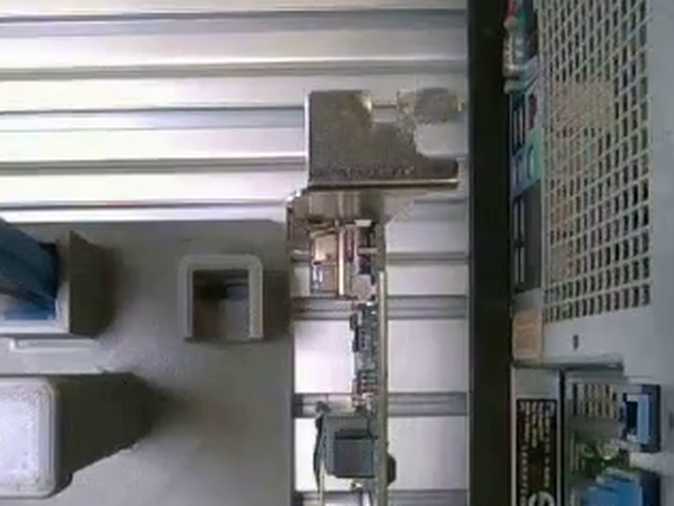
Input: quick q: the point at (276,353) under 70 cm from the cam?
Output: yes
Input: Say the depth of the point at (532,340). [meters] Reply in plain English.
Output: The camera is separated from the point at (532,340) by 0.296 m.
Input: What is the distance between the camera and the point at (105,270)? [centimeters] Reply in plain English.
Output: The camera is separated from the point at (105,270) by 33.2 cm.
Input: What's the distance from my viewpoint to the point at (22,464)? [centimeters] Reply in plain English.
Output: In camera coordinates, the point at (22,464) has a depth of 18.5 cm.
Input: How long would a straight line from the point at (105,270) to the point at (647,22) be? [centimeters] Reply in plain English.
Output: As the crow flies, the point at (105,270) to the point at (647,22) is 21.4 cm.
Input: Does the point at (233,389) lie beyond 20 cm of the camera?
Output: yes
